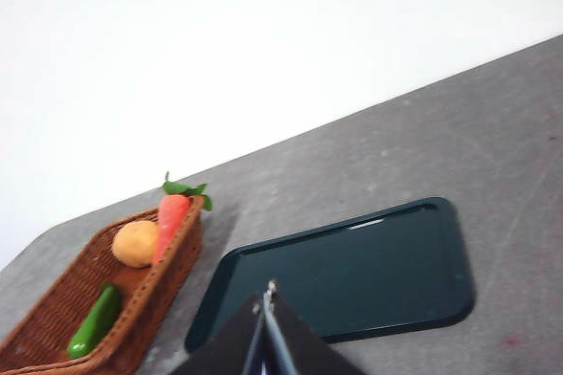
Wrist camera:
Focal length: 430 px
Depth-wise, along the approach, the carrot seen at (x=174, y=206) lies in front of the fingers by 40.5 cm.
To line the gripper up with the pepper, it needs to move 18.1 cm to the left.
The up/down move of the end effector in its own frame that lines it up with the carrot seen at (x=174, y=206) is 11.1 cm down.
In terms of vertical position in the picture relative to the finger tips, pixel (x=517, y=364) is further down.
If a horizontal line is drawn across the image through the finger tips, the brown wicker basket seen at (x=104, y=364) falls below it.
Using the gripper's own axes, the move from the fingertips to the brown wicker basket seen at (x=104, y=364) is 14.0 cm to the left, 18.6 cm down and 19.5 cm forward.
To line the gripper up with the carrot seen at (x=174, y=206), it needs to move 11.3 cm to the left.
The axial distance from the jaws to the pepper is 30.7 cm.
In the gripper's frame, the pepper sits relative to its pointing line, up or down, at 20.5 cm down.
